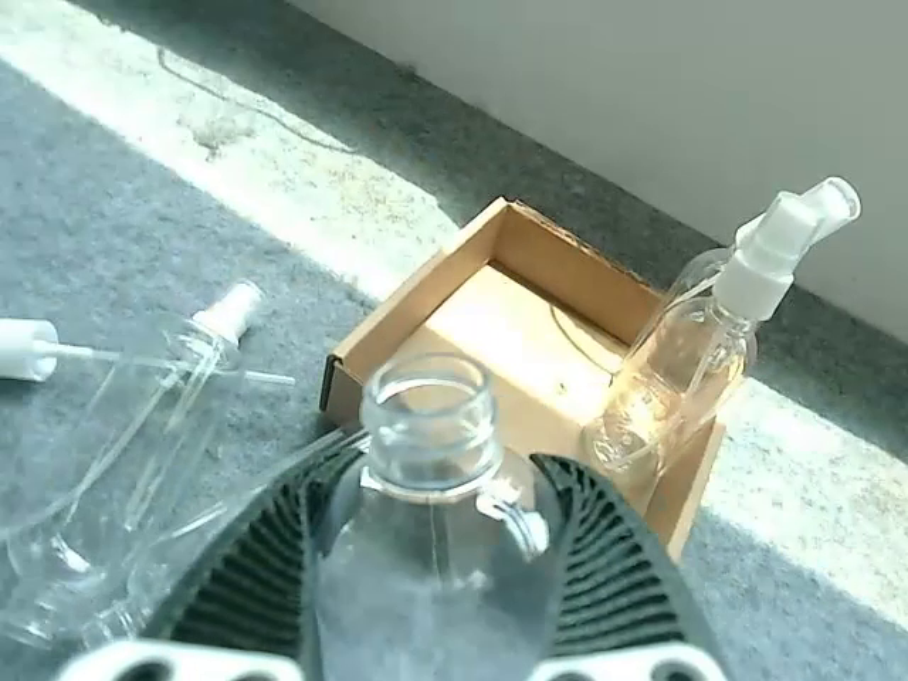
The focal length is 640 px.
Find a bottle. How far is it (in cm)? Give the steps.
Pixel: (440, 528)
Edges: (324, 517), (561, 517)
Size in pixels = 561 - 324 = 237 px
True size ≈ 4.0 cm
Distance from the camera = focal length * true size / size in pixels = 640 * 4.0 / 237 = 10.8 cm
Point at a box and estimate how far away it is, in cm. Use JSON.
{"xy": [518, 297], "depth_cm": 35.9}
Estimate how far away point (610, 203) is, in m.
0.447
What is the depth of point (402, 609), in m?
0.108
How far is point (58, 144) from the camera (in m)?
0.340
